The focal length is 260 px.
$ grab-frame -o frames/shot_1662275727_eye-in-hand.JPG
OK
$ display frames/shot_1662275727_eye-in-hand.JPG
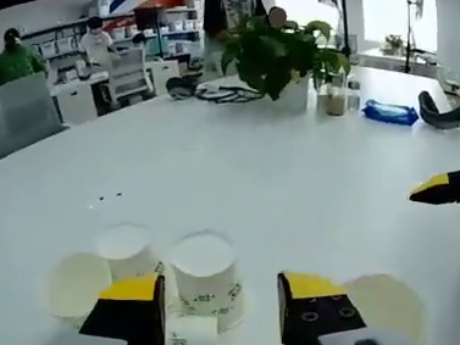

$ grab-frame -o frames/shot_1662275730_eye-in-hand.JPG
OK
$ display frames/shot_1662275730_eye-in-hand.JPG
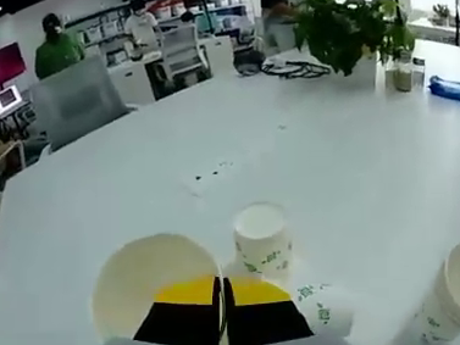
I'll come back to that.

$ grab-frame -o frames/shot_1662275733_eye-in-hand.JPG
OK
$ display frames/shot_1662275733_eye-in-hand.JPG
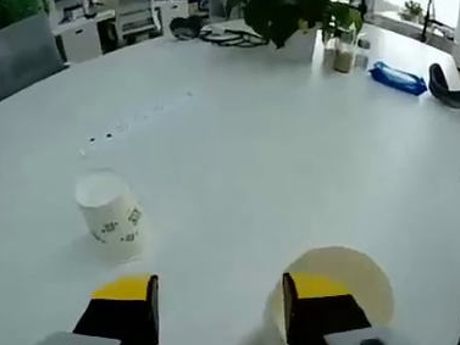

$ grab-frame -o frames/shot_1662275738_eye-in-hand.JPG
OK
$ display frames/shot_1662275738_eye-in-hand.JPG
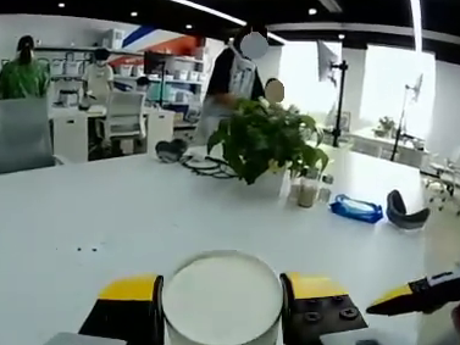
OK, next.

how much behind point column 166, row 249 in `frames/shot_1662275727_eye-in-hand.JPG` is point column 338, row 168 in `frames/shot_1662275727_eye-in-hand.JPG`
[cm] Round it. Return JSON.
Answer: {"result_cm": 14}
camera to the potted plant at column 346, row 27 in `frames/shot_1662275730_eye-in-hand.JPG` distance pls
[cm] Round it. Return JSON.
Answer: {"result_cm": 54}
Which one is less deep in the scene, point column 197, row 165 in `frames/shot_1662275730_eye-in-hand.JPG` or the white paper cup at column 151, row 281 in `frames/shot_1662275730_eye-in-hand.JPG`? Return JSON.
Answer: {"result": "white paper cup at column 151, row 281 in `frames/shot_1662275730_eye-in-hand.JPG`"}
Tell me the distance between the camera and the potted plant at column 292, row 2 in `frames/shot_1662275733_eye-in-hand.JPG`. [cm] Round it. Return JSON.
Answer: {"result_cm": 51}
